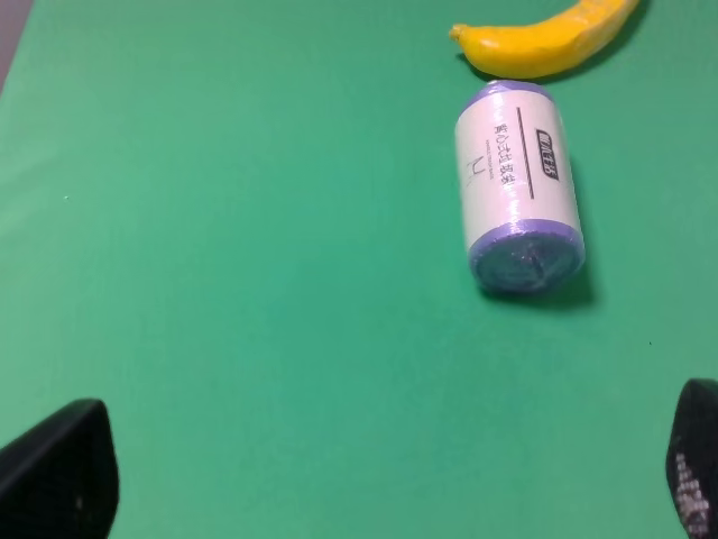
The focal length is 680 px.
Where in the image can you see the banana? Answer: (549, 32)
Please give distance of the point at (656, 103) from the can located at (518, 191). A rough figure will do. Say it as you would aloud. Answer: One hundred eighty-five millimetres.
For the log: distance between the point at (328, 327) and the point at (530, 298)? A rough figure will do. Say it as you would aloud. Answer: One hundred twenty-one millimetres.
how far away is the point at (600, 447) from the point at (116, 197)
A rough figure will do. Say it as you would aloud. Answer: Three hundred thirty-four millimetres.
